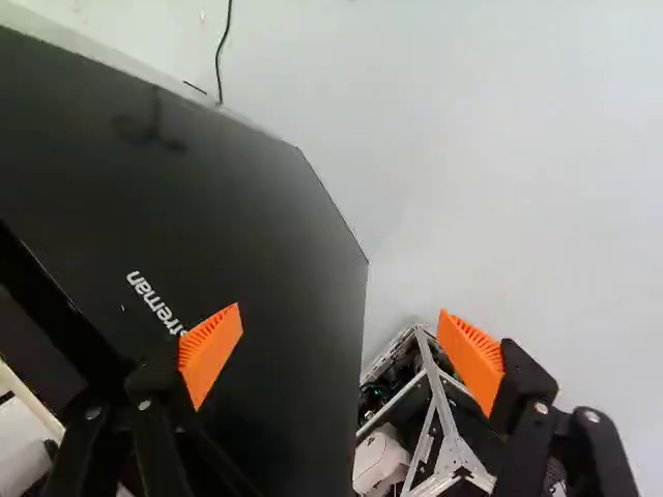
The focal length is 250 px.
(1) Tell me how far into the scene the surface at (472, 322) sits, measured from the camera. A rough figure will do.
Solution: approximately 36 in
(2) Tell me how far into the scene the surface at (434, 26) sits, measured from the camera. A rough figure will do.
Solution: approximately 28 in
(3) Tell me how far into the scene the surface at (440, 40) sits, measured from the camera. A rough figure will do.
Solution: approximately 28 in
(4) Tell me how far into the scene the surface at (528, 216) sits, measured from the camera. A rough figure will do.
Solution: approximately 32 in
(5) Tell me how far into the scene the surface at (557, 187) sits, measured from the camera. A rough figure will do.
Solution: approximately 31 in
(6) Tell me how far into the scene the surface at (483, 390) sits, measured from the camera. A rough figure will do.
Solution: approximately 5 in
